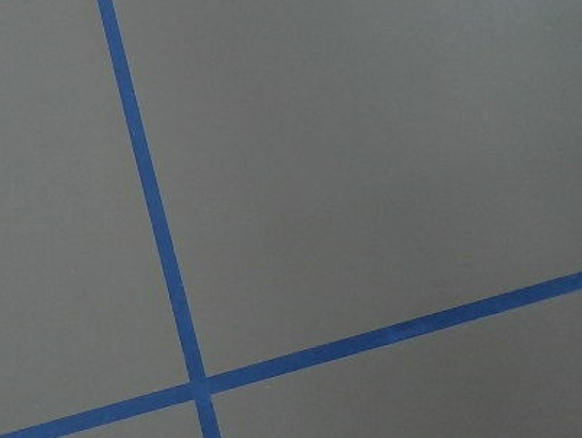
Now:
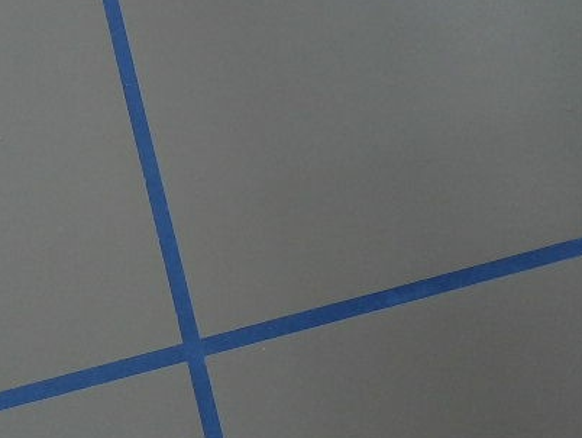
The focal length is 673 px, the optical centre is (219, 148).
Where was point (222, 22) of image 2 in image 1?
[223, 70]
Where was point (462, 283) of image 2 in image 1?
[460, 319]
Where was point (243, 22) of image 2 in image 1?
[244, 70]
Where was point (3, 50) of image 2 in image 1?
[17, 101]
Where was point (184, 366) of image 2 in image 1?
[192, 404]
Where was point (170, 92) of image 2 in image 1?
[174, 138]
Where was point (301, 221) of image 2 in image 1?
[303, 261]
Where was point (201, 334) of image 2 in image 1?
[208, 372]
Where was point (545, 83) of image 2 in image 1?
[536, 122]
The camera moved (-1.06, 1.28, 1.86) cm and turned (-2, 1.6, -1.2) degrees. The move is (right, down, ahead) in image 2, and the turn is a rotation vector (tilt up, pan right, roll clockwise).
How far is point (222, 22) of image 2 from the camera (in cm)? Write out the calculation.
In image 1: (223, 70)
Lens distortion: small
Without the rotation = (223, 70) rotated by (2, -1.6, 1.2) degrees = (206, 46)
Disparity in y = 46 - 22 = 24 px
Pixels from centre = 46 - 148 = -102 px
Depth = (focal length * move down - pixels from centre * move ahead) / disparity = (673 * 1.28 - (-102) * 1.86) / 24 = (861.44 - (-189.72)) / 24 = 1051.16 / 24 = 43.8 cm
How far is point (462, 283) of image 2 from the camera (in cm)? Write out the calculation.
In image 1: (460, 319)
Lens distortion: small
Without the rotation = (460, 319) rotated by (2, -1.6, 1.2) degrees = (434, 297)
Disparity in x = 434 - 462 = -28 px
Pixels from centre = 434 - 219 = 215 px
Depth = (focal length * move right - pixels from centre * move ahead) / disparity = (673 * (-1.06) - 215 * 1.86) / (-28) = (-713.38 - 399.9) / (-28) = -1113.28 / (-28) = 39.8 cm
